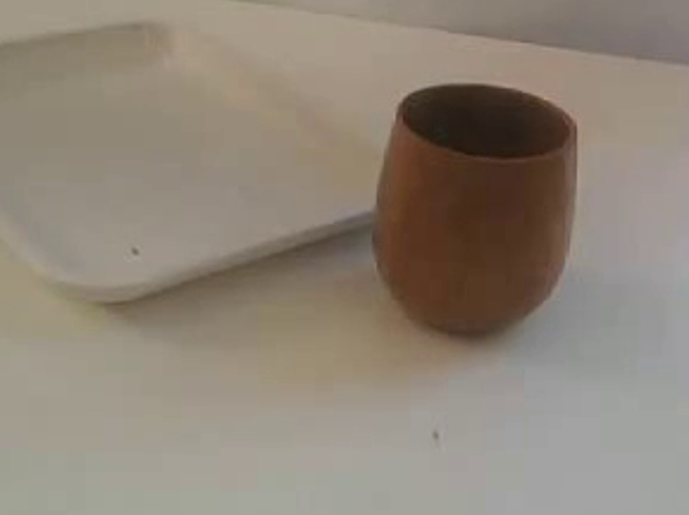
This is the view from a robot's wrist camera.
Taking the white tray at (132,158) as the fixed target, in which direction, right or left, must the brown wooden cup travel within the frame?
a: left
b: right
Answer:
a: left
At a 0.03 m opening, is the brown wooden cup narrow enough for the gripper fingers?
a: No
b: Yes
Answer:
a: No
